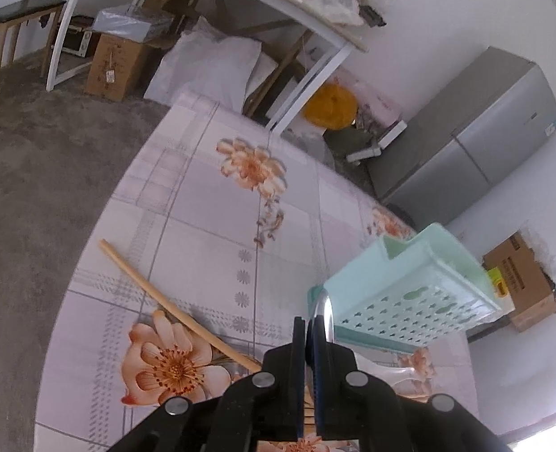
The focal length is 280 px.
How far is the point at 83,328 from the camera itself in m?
0.14

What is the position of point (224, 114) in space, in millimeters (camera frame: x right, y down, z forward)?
(-85, -177, 404)

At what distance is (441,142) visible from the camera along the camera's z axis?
4.951ft

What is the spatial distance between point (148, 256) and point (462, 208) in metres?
2.14

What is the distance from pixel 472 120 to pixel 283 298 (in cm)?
176.0

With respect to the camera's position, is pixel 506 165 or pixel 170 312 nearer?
pixel 170 312

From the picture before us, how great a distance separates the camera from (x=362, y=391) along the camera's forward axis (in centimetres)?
6.4

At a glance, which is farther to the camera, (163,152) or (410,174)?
(410,174)

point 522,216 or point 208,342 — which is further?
point 522,216

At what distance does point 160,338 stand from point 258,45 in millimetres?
1406

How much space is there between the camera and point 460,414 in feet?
0.16

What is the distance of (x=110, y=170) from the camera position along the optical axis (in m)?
0.81

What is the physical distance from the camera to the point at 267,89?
1424 millimetres

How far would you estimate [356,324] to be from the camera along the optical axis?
244 millimetres

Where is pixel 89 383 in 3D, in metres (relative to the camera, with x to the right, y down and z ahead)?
(-0.124, 0.094, 0.124)

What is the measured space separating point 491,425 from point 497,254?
1.01m

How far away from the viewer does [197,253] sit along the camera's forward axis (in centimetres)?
24.0

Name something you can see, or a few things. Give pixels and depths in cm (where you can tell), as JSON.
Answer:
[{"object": "floral tablecloth", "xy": [196, 208], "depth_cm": 27.1}, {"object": "cardboard box", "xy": [523, 281], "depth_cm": 96.4}, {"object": "mint-green star-holed basket", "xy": [411, 290], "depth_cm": 19.8}, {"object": "grey metal utensil", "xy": [324, 312]}, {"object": "grey fridge", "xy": [474, 137], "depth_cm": 137.1}]
